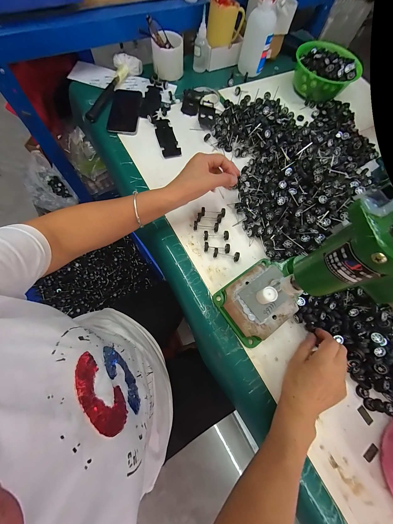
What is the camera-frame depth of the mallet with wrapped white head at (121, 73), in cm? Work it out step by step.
Opposite edges: (139, 60), (85, 116)
Physical span parallel to the image plane: about 21.7 cm
Span in pixels = sqrt((139 - 85)^2 + (116 - 60)^2) = 78 px
Focal length: about 200 px
Depth = focal length * physical span / span in pixels = 200 * 21.7 / 78 = 55.6 cm
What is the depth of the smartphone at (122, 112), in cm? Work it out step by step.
Opposite edges: (128, 90), (120, 133)
Physical span parallel to the image plane: about 11.8 cm
Span in pixels = sqrt((128 - 120)^2 + (133 - 90)^2) = 44 px
Depth = focal length * physical span / span in pixels = 200 * 11.8 / 44 = 53.6 cm
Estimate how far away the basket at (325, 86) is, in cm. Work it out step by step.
Opposite edges: (294, 72), (362, 72)
Physical span parallel to the image plane: about 20.8 cm
Span in pixels = 362 - 294 = 68 px
Depth = focal length * physical span / span in pixels = 200 * 20.8 / 68 = 61.2 cm
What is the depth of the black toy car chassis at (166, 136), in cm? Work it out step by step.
Opposite edges: (160, 118), (174, 157)
Physical span parallel to the image plane: about 10.8 cm
Span in pixels = sqrt((174 - 160)^2 + (157 - 118)^2) = 41 px
Depth = focal length * physical span / span in pixels = 200 * 10.8 / 41 = 52.7 cm
